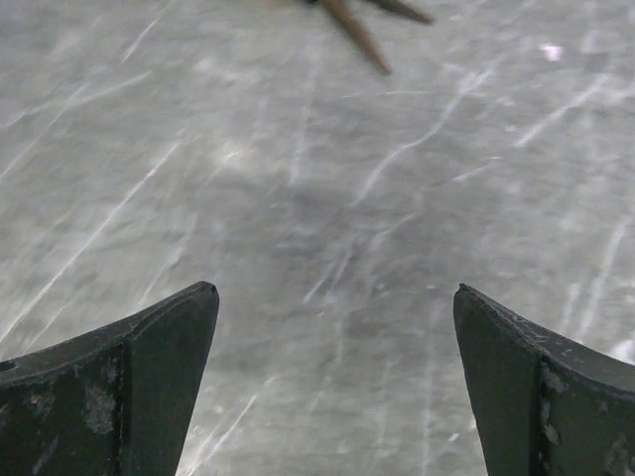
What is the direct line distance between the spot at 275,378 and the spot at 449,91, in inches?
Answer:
7.2 in.
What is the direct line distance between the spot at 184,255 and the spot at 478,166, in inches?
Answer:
6.4 in.
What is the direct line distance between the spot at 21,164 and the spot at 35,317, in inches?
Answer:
2.9 in.
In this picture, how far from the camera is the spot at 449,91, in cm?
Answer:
24.1 cm.
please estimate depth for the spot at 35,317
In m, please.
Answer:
0.203 m.
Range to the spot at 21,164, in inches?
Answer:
8.4 in.
